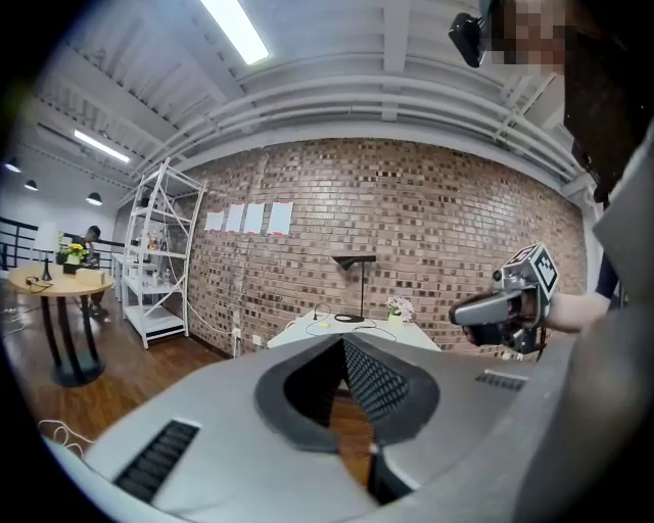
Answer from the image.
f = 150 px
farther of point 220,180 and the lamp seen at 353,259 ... Point 220,180
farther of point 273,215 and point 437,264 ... Point 273,215
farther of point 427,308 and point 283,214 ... Point 283,214
